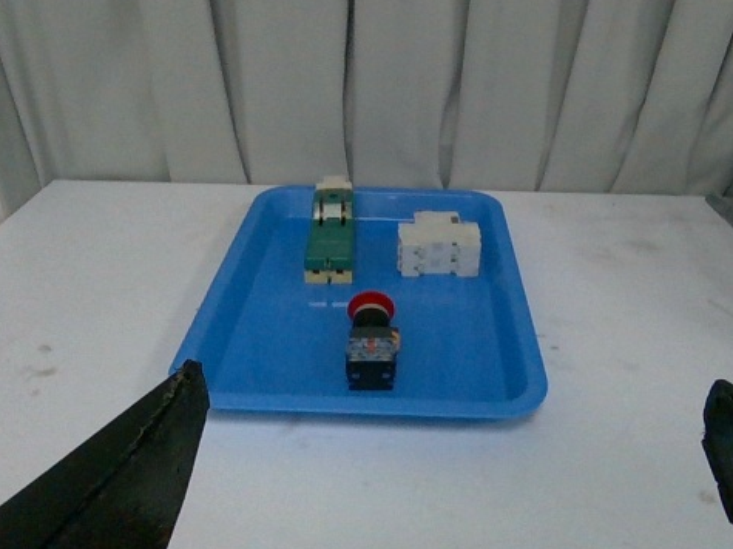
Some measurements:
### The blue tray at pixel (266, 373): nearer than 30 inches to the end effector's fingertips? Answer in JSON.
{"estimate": true}

